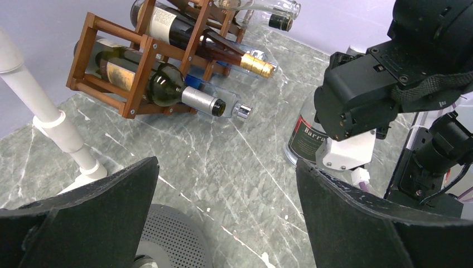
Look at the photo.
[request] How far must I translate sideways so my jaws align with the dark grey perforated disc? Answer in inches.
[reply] About 3.5 in to the left.
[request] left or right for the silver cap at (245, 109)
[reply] Right, that's it.
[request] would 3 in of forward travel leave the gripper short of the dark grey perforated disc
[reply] Nope
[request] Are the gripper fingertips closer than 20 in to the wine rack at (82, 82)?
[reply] Yep
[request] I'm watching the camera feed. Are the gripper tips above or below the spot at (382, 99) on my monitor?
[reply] The gripper tips appear below the spot at (382, 99) in the picture.
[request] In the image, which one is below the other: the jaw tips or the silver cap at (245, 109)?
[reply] The jaw tips appear below the silver cap at (245, 109) in the image.
